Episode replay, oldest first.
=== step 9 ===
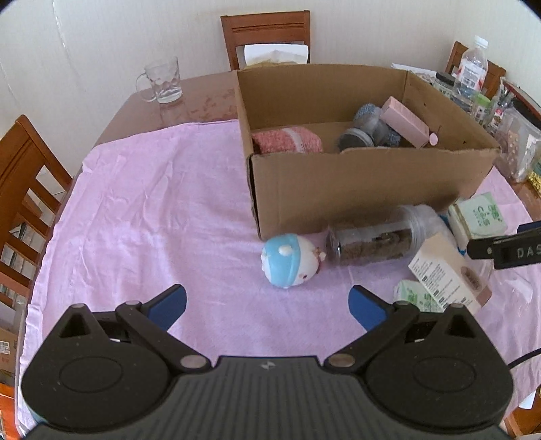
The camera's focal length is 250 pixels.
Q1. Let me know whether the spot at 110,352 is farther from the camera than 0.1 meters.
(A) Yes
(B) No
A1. (B)

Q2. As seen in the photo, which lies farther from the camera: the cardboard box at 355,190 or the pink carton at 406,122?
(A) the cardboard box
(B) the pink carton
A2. (B)

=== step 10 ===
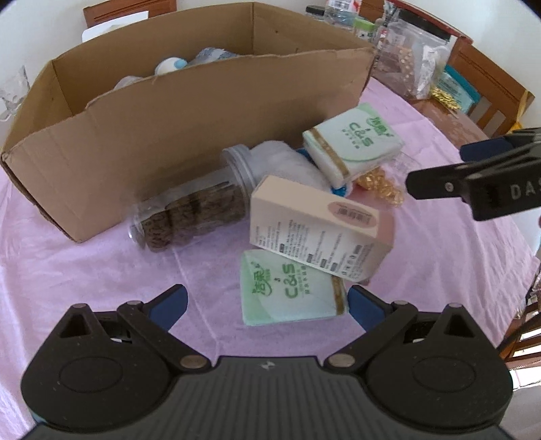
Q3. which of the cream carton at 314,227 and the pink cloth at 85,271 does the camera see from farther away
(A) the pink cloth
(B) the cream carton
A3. (A)

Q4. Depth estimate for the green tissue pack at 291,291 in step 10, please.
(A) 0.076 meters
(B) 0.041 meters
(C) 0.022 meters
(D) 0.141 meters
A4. (D)

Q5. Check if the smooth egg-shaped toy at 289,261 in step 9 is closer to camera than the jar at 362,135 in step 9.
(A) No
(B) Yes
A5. (B)

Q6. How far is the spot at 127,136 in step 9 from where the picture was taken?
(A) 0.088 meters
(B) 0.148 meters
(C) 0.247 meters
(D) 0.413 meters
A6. (D)

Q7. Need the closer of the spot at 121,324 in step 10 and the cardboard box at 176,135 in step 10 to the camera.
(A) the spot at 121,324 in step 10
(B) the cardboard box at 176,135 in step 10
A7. (A)

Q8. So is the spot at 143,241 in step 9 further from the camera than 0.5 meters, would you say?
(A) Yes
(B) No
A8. (B)

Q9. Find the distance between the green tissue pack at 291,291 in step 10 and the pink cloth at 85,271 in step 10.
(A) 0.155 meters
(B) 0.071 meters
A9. (A)

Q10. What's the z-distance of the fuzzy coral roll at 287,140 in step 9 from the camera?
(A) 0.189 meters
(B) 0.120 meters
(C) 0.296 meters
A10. (C)

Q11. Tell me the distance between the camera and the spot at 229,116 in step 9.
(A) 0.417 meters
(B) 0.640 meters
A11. (A)

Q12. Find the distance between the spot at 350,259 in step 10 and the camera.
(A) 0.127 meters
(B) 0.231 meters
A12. (A)

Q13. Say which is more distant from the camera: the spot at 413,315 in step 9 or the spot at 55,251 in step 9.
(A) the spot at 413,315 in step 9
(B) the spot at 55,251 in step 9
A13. (B)

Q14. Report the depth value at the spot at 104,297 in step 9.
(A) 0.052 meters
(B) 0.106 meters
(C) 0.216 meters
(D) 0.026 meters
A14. (C)

